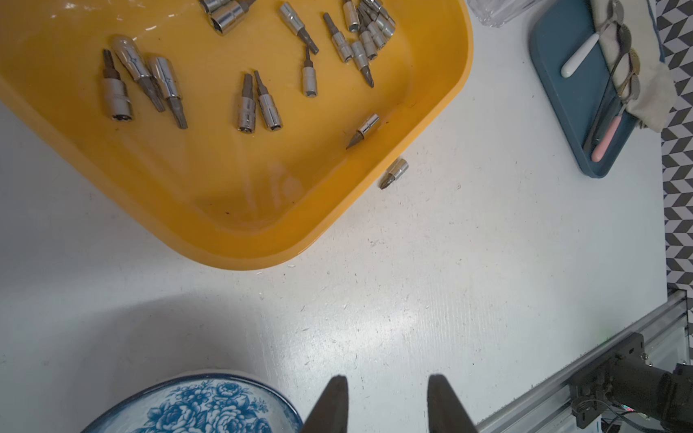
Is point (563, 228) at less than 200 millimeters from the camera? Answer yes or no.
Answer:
no
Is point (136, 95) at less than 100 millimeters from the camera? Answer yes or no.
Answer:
no
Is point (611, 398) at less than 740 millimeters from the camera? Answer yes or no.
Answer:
yes
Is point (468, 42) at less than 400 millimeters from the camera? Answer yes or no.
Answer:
yes
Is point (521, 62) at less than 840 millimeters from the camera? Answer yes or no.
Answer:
yes
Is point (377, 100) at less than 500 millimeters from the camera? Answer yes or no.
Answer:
yes
